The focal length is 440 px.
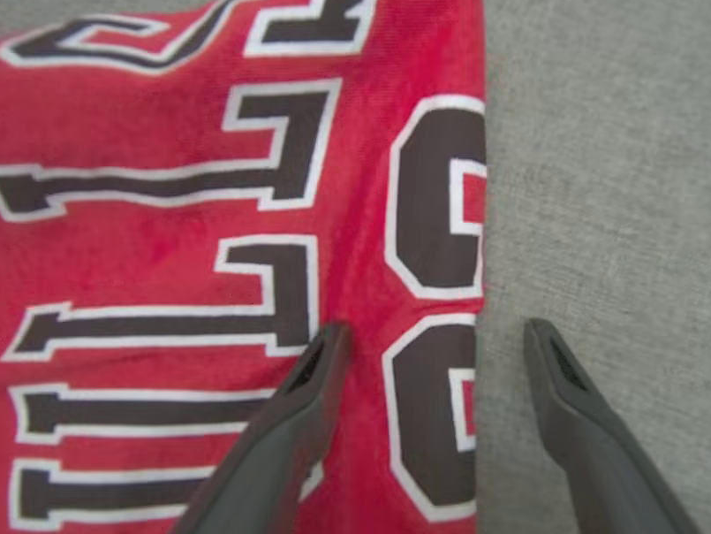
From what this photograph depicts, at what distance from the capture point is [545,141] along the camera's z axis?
0.115 m

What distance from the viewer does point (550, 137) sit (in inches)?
4.53

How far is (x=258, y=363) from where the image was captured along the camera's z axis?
10.2 centimetres

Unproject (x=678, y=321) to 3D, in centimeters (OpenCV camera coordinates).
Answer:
(7.9, 1.3, 9.5)

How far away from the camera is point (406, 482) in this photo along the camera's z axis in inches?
3.52

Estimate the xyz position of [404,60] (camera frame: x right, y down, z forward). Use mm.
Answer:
(11, -47, 101)

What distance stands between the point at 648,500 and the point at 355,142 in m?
0.089

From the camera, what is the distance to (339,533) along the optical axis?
0.301 ft

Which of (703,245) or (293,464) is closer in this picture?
(293,464)

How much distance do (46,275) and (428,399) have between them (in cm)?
9.1

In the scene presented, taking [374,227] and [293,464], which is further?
[374,227]

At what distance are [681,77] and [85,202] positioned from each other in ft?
0.512

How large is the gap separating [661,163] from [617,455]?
0.083m

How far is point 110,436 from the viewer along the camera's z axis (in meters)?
0.102

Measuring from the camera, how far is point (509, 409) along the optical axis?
10.0 centimetres

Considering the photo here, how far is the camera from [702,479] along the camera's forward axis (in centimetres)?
8.6

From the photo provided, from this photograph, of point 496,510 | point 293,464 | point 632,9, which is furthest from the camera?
point 632,9

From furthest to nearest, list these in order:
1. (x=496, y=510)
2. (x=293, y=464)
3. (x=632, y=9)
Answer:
(x=632, y=9) → (x=496, y=510) → (x=293, y=464)

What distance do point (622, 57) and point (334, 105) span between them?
85mm

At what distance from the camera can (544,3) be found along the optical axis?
5.03 inches

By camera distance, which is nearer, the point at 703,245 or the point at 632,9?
the point at 703,245

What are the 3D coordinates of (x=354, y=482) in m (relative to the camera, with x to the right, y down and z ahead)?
(0.000, 0.047, 0.093)

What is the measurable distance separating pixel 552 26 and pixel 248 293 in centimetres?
11.5
